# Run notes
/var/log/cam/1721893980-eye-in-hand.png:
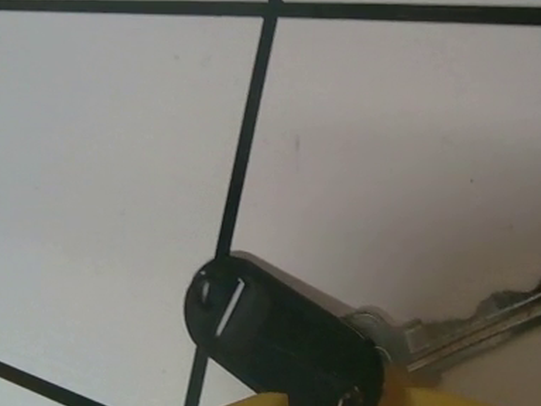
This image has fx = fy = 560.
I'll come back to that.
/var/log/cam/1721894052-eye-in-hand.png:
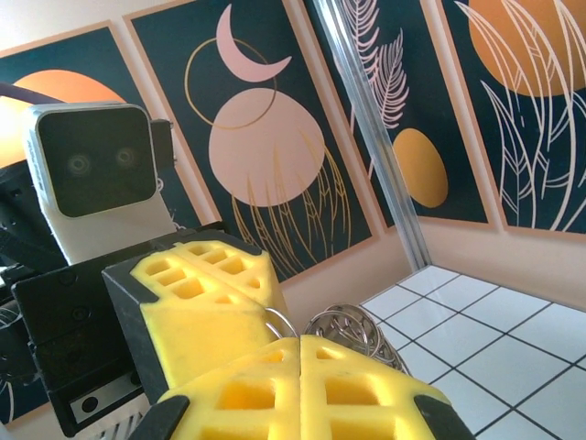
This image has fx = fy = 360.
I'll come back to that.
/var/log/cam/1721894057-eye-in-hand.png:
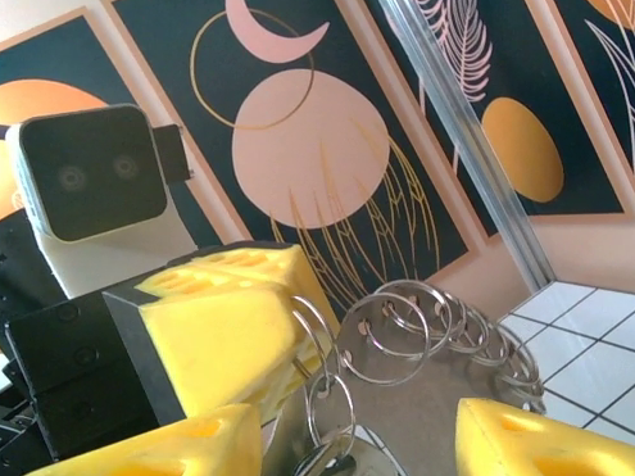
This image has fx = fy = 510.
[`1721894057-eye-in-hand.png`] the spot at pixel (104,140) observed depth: 17.8 centimeters
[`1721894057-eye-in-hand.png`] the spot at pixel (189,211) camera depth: 77.9 centimeters
